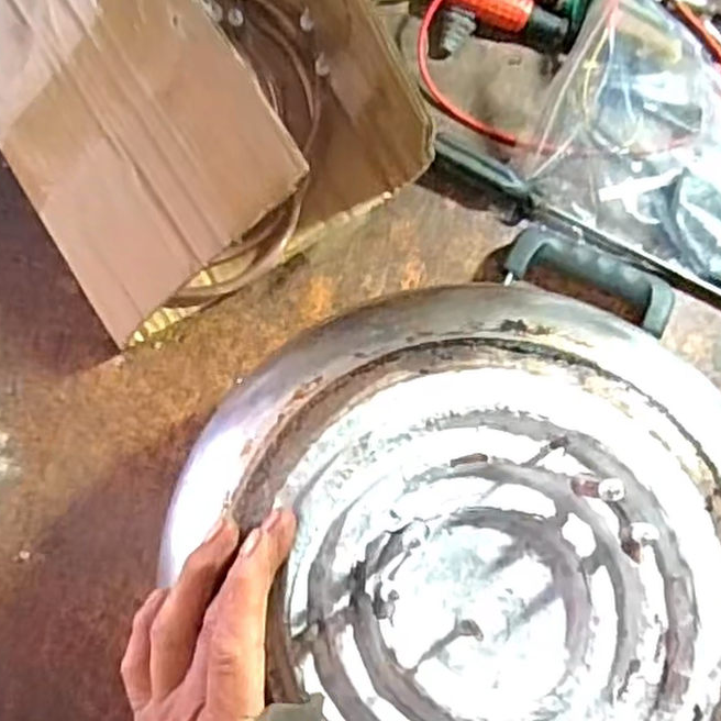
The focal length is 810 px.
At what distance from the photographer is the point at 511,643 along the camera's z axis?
336mm

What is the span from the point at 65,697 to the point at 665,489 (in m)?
0.361

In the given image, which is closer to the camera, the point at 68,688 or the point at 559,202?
the point at 68,688

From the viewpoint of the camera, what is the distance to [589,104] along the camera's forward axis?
1.723ft

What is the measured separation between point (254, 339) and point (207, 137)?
0.140 m

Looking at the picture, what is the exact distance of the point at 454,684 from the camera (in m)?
0.330

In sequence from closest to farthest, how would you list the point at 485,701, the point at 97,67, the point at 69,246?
the point at 485,701, the point at 97,67, the point at 69,246

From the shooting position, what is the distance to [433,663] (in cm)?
33.2

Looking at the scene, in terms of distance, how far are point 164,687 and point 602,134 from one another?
1.320 ft

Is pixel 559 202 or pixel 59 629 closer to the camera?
pixel 59 629

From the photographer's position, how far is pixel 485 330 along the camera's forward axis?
0.376 metres

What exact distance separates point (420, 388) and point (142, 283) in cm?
18.5

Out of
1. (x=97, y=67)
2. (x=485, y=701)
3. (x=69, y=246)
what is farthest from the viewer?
(x=69, y=246)

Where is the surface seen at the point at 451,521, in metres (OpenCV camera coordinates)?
(0.038, 0.069, 0.344)

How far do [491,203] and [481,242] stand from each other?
0.026 metres

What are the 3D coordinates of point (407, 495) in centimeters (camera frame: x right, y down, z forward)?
(2.0, 5.9, 35.1)

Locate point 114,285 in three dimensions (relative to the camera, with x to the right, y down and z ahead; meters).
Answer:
(-0.144, -0.043, 0.469)

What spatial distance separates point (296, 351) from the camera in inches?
15.49

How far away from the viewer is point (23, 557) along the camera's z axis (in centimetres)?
48.2

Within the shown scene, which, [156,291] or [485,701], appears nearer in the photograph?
[485,701]

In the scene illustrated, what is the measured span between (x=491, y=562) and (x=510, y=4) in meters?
0.363

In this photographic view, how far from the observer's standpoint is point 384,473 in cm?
35.3

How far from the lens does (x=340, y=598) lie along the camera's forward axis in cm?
33.9
